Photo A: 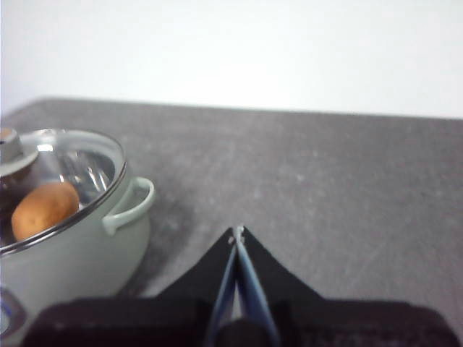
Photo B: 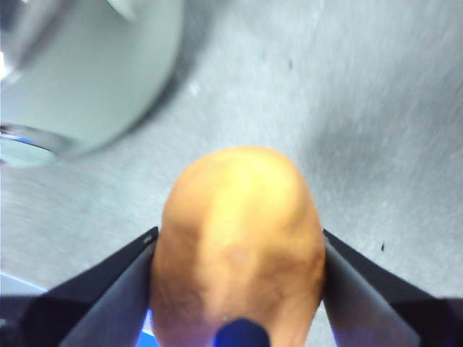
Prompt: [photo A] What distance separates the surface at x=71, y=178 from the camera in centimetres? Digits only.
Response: 44.6

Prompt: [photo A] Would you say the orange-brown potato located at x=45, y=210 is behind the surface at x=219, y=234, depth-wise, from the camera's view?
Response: no

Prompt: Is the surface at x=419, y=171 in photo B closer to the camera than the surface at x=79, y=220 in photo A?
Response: yes

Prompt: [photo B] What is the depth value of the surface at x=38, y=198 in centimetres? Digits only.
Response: 31.6

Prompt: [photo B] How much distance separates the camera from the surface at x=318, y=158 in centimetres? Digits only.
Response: 27.2

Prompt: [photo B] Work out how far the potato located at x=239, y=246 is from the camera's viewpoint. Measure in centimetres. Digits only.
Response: 8.7

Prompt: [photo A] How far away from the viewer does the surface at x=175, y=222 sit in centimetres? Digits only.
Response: 49.0

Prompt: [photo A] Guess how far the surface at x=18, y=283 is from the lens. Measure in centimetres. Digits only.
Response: 28.8

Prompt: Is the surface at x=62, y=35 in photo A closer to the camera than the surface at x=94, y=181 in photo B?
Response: no

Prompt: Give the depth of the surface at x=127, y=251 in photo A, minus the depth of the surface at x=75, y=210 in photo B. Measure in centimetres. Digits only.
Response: 5.8

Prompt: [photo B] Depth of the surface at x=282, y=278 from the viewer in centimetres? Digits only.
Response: 9.0

